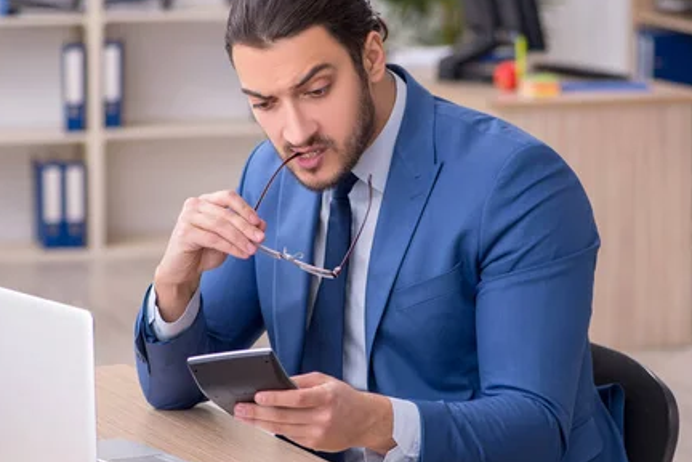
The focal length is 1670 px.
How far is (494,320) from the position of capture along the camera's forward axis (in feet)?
6.58

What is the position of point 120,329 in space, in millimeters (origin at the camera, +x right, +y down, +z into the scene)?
(-760, 333, 5637)

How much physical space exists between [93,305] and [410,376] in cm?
404

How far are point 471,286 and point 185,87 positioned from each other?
5.31 meters

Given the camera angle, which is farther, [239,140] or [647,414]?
[239,140]

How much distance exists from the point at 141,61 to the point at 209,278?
16.3 ft

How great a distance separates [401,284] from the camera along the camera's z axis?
211 cm

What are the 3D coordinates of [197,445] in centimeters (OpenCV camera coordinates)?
(-19, 27, 212)

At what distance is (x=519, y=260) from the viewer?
80.2 inches

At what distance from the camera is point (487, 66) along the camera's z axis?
5879mm

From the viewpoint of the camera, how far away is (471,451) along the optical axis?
6.32ft

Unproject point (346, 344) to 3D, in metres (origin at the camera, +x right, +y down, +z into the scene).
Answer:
(0.00, 0.15, 2.20)

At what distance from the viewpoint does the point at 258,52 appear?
6.76ft

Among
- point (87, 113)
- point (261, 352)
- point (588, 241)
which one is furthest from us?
point (87, 113)

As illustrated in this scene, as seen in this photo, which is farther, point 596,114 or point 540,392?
point 596,114

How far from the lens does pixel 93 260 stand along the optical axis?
22.5ft

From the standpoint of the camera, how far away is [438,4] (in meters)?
7.47

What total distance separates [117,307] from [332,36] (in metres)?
4.06

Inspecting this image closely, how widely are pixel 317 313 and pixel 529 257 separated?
1.05 ft

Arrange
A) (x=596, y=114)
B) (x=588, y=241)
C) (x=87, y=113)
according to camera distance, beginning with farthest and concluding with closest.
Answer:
(x=87, y=113)
(x=596, y=114)
(x=588, y=241)

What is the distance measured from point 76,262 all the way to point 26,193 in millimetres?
498

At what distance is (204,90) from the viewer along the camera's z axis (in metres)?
7.33

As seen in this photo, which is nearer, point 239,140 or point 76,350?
point 76,350
